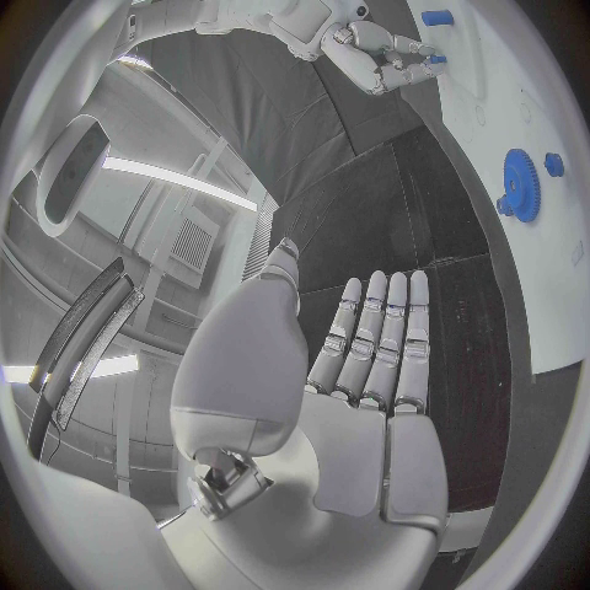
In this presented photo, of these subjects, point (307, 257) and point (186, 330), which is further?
point (186, 330)

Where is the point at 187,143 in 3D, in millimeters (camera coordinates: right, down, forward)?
(-1622, -1789, 1747)

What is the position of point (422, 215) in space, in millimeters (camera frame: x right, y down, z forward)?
(552, -287, 598)

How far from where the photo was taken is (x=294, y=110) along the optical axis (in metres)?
0.808

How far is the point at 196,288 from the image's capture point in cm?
184.8

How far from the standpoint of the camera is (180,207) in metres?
1.605

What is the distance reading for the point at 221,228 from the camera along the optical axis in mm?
2293

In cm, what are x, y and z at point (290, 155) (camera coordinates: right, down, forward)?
(-5.7, -83.1, 107.9)

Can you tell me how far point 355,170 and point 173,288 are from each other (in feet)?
7.009

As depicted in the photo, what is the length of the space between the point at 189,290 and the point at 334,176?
6.419ft

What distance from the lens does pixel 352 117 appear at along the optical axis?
2.528ft

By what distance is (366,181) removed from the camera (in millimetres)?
835

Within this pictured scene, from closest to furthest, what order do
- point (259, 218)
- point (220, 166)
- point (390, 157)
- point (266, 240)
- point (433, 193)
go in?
point (433, 193) < point (390, 157) < point (266, 240) < point (259, 218) < point (220, 166)

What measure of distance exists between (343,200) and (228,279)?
4.717 feet

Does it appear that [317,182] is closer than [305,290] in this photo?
No

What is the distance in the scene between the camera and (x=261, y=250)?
1.457m

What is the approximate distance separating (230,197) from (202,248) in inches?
27.19

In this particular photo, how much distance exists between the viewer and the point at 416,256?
1.958 feet

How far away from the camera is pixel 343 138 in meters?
0.896

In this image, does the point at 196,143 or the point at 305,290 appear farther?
the point at 196,143

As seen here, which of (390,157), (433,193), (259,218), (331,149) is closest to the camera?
(433,193)

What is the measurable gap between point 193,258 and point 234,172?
1.374 metres

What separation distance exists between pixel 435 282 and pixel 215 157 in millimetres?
2752
